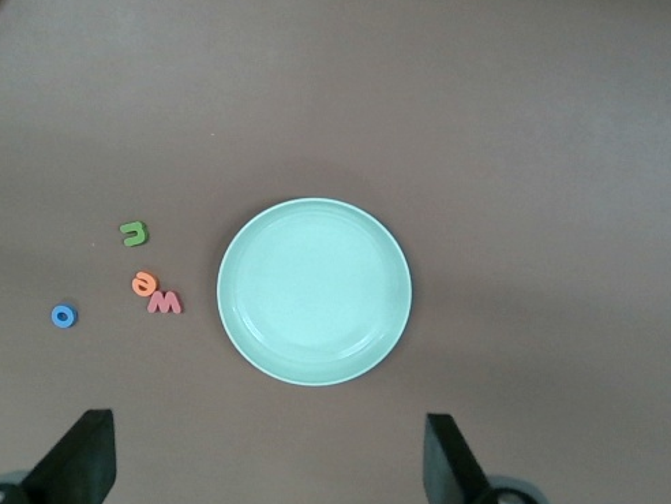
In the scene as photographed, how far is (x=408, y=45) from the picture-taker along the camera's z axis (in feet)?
1.706

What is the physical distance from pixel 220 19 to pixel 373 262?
29.0 cm

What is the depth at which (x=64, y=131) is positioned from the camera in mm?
529

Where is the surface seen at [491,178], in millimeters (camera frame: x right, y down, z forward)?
(160, -76, 548)

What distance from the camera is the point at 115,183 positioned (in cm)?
54.1

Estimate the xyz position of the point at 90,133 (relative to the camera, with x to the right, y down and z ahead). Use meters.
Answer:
(-0.254, -0.123, 0.530)

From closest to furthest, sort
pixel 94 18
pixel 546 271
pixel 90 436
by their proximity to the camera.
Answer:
pixel 90 436 → pixel 94 18 → pixel 546 271

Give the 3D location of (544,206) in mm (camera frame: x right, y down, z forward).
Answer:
(216, -47, 555)

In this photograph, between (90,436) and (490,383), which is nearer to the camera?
(90,436)

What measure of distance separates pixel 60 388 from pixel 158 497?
17.1cm

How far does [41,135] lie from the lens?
0.530m

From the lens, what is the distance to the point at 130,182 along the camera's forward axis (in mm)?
541

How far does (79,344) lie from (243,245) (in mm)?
223

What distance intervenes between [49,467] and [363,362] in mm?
465

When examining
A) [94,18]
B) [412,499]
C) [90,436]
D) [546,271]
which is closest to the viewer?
[90,436]

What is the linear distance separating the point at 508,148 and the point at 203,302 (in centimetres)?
35.7

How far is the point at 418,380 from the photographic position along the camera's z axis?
59.0 cm

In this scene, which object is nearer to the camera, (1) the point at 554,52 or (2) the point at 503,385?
(1) the point at 554,52

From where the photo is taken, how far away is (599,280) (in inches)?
22.49

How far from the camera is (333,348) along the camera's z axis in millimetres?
576

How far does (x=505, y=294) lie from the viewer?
0.572 m

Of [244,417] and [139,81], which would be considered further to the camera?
[244,417]

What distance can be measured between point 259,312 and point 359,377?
13.2 cm
